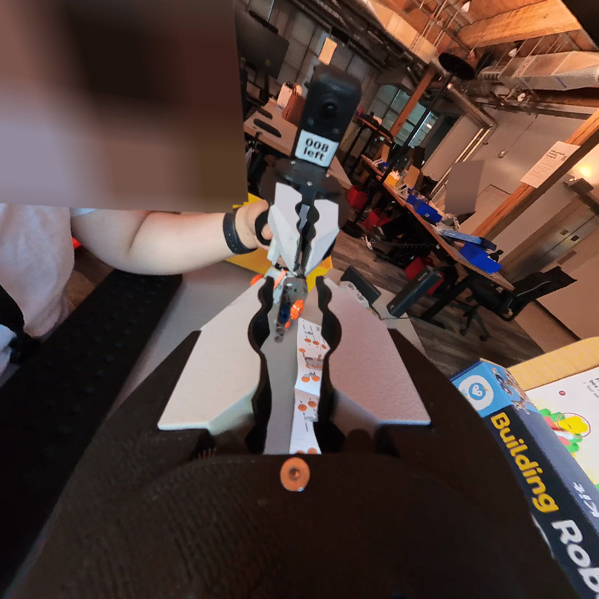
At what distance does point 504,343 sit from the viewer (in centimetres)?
326.9

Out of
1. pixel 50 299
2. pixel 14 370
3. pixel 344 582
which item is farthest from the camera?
pixel 50 299

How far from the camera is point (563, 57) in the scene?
10.422ft

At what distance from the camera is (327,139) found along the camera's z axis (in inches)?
9.72

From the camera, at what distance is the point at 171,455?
0.057 metres

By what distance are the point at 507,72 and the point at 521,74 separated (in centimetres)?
36.0

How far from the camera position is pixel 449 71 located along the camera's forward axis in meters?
2.517

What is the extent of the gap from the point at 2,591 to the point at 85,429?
0.111m

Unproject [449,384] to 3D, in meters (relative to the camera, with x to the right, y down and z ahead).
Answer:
(0.044, 0.025, 0.073)

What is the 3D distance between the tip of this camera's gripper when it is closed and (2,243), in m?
0.310

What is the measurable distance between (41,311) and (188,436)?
0.382 meters

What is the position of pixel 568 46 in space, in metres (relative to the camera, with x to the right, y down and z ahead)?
(4.040, -3.806, 3.778)

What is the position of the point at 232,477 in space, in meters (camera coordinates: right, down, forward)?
(-0.013, 0.035, 0.050)

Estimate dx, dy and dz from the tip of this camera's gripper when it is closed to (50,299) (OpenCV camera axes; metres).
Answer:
(-0.314, 0.013, 0.165)

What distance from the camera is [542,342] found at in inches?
164.55

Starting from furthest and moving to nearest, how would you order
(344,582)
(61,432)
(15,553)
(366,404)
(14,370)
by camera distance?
(14,370)
(61,432)
(15,553)
(366,404)
(344,582)

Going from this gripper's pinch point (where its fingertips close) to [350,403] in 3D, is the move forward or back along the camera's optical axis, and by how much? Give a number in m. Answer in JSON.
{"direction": "back", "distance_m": 0.085}

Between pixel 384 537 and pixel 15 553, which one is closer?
pixel 384 537

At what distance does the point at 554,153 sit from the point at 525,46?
3295mm

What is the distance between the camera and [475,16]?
4626mm

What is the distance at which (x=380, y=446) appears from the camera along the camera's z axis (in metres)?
0.065

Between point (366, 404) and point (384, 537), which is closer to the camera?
point (384, 537)

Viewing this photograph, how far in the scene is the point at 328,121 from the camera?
0.760 ft

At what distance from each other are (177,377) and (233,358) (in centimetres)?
1.7

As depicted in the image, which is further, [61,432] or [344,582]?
[61,432]

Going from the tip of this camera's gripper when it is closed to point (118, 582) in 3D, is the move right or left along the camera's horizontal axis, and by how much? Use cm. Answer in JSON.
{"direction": "left", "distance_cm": 2.6}

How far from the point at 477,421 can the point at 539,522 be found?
31.0 cm
